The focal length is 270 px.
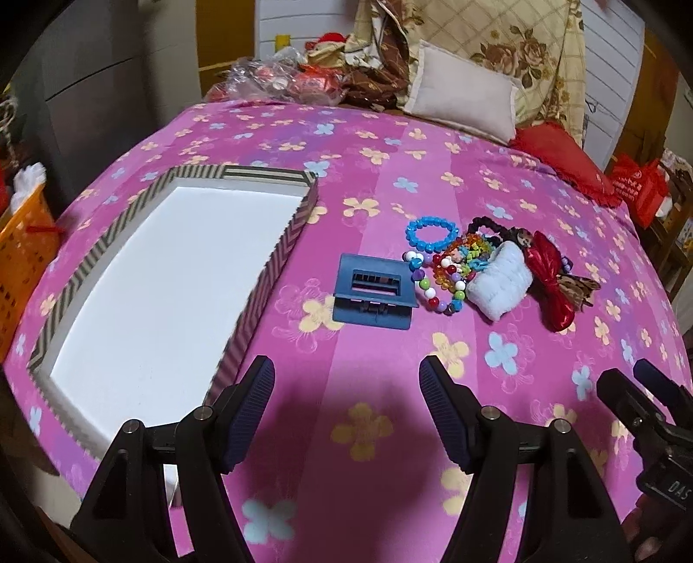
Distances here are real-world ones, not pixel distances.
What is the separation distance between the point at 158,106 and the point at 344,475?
1866 millimetres

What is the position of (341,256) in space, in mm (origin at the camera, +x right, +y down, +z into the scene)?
(-4, -29, 221)

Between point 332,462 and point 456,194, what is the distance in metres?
0.366

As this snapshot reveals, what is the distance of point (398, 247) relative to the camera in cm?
26.8

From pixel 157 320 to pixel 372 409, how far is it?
0.195 m

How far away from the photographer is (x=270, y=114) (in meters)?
0.540

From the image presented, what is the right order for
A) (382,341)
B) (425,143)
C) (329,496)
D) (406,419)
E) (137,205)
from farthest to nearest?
(425,143) → (137,205) → (382,341) → (406,419) → (329,496)

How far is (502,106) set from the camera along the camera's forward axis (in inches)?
25.61

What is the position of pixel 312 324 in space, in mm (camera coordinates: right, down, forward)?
(-27, 27, 208)

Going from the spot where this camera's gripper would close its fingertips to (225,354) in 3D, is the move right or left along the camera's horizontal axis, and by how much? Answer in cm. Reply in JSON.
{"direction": "left", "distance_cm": 7.4}

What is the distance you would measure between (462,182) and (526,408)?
0.349m

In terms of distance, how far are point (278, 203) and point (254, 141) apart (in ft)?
0.784

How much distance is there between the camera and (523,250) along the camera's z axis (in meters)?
0.228

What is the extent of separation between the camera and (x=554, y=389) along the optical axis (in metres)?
0.178

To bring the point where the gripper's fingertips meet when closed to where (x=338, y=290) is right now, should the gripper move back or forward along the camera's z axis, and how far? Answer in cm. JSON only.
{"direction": "forward", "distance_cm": 7.4}

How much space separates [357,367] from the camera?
0.620 ft

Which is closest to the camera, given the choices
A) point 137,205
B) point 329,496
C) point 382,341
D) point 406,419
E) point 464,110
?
point 329,496

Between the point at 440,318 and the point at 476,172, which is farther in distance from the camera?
the point at 476,172

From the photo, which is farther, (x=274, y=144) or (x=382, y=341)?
(x=274, y=144)

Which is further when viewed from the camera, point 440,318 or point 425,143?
point 425,143

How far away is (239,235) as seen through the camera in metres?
0.260

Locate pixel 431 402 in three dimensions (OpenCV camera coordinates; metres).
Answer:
(0.034, 0.045, 0.097)

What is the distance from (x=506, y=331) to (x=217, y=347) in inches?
9.92

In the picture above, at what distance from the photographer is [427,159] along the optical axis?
0.398 m

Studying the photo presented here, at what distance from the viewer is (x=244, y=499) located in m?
0.123

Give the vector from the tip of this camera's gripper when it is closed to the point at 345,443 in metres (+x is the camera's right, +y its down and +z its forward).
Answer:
(-0.001, 0.066, 0.025)

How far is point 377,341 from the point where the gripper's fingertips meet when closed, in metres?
0.077
